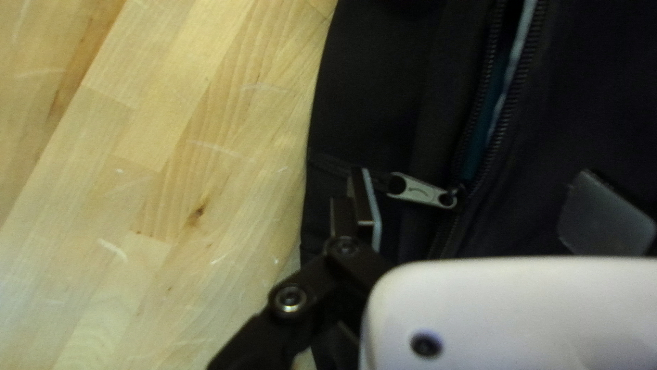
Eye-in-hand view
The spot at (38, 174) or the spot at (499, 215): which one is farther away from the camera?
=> The farther one is the spot at (499, 215).
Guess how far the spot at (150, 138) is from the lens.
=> 21.4 cm from the camera.
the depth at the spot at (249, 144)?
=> About 24.4 cm.
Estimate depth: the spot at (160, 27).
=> Estimated at 20.2 cm.
